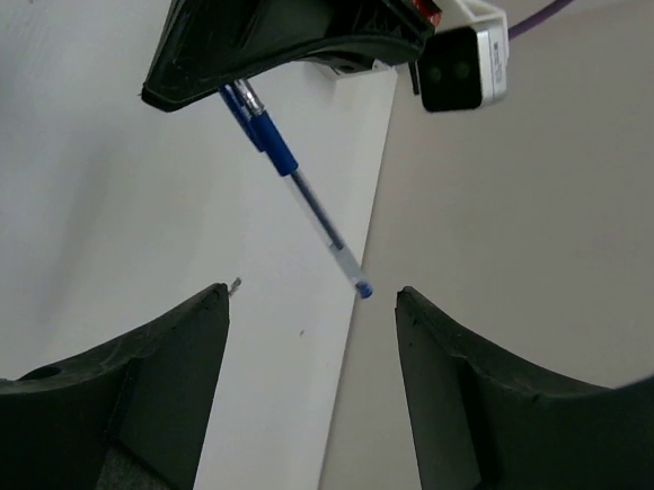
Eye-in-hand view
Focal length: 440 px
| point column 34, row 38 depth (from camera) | 0.34 m. |
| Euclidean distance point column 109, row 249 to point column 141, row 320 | 0.08 m. |
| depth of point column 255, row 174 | 0.56 m. |
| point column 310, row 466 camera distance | 0.71 m. |
